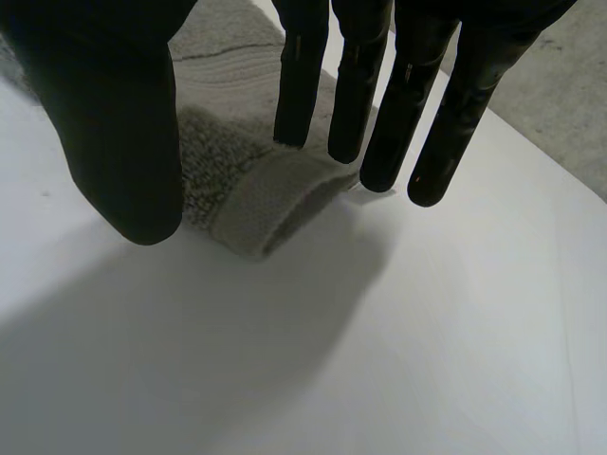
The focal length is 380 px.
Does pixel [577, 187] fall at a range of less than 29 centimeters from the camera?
No.

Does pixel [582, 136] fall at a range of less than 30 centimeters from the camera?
No.

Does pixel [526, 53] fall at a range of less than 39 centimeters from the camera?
No.

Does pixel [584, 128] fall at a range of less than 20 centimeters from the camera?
No.

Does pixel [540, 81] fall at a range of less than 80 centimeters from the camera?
Yes.

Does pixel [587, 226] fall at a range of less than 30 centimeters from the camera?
No.

